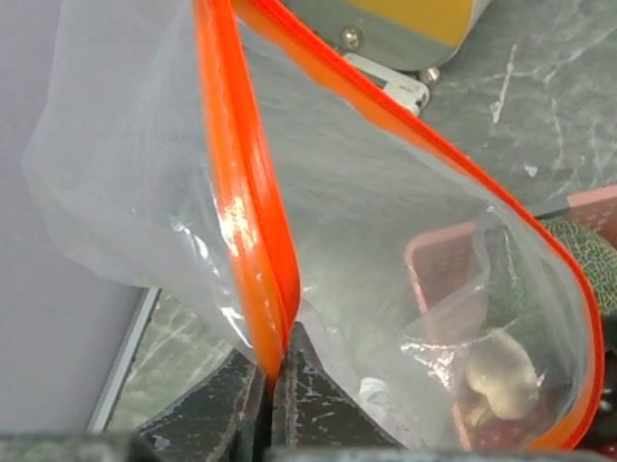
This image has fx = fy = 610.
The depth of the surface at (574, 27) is 27 inches.
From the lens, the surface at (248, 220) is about 5 inches away.
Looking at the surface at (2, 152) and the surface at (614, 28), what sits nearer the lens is the surface at (2, 152).
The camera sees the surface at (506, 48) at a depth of 26 inches.
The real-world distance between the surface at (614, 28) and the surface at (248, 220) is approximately 27 inches.
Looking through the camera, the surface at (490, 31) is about 27 inches away.
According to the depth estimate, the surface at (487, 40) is 27 inches from the camera.
